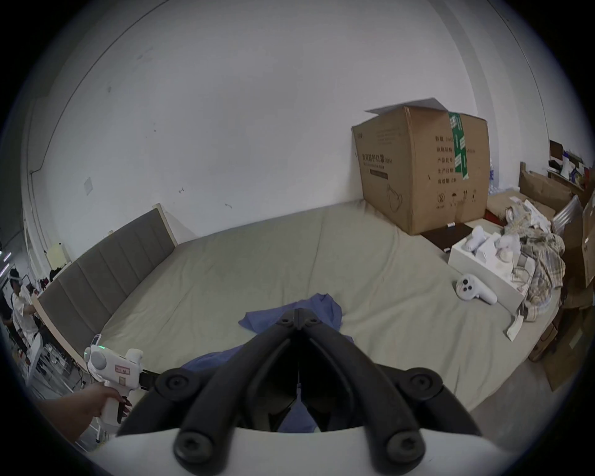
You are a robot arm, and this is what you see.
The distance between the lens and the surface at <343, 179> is 43.4 inches.
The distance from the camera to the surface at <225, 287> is 23.2 inches.
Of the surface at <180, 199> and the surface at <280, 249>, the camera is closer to the surface at <280, 249>.
